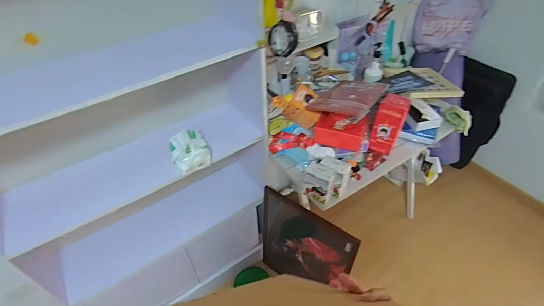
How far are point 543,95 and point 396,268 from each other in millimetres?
1115

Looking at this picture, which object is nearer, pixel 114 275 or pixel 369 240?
pixel 114 275

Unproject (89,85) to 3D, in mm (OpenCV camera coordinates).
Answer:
(-493, -183, 852)

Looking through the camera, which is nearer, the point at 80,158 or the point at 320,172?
the point at 320,172

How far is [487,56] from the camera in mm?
1657

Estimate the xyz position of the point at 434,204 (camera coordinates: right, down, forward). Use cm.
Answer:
(89.8, 28.5, 173.6)

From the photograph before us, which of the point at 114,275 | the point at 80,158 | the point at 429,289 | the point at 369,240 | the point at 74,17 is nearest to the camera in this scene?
the point at 74,17

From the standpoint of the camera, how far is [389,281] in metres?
1.55

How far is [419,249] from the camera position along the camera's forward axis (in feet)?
5.62

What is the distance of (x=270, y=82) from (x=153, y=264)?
31.58 inches

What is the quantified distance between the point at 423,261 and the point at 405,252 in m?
0.10

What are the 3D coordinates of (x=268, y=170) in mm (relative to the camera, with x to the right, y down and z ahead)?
(-19, 100, 1776)

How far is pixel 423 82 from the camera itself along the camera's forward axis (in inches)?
46.65

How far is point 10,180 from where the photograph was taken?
34.26 inches

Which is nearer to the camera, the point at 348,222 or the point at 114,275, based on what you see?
the point at 114,275

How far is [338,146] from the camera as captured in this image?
3.353ft

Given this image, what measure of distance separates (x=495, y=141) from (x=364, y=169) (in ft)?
3.95

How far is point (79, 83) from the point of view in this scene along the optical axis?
0.83 meters

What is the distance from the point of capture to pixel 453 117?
1201 mm

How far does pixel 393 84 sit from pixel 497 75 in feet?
2.90

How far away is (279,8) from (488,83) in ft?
4.92

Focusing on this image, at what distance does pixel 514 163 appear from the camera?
1.72 m

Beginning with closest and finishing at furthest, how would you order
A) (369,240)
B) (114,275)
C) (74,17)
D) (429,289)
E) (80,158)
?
(74,17) < (80,158) < (114,275) < (429,289) < (369,240)
